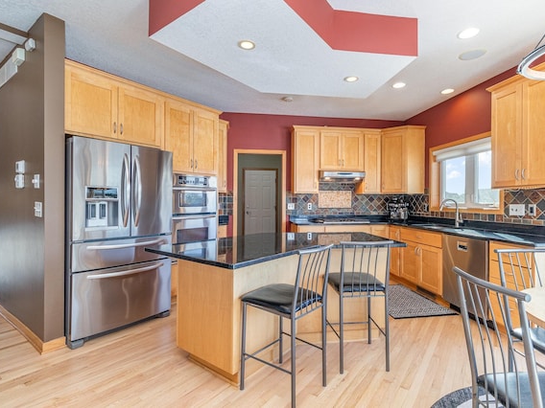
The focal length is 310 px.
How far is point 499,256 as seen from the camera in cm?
185

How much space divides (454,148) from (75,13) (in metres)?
4.39

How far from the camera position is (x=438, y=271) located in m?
3.58

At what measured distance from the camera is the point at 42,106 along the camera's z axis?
8.07 feet

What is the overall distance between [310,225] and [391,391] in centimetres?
277

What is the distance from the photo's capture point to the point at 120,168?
2777 mm

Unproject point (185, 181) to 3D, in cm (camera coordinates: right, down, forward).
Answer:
(-104, -27, 368)

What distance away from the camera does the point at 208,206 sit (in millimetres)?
3958

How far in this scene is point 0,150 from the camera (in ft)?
10.7

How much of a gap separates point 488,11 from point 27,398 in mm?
4142

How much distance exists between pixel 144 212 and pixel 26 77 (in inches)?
59.8

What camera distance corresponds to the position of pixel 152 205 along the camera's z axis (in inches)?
120

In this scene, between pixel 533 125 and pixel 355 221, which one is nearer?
pixel 533 125

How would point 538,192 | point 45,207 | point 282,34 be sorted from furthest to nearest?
point 538,192 > point 45,207 > point 282,34

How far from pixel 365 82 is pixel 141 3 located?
6.53 ft

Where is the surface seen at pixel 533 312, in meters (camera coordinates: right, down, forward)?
(1.10, 0.46, 1.27)

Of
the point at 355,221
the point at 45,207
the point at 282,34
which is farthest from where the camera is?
the point at 355,221

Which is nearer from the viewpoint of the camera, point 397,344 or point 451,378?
point 451,378

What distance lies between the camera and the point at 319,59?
7.99ft

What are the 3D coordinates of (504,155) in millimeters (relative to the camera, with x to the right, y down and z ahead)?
(2280, -477, 2959)

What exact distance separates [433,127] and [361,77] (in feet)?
7.81

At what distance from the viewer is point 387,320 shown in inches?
87.5

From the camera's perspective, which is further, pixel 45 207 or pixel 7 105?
pixel 7 105
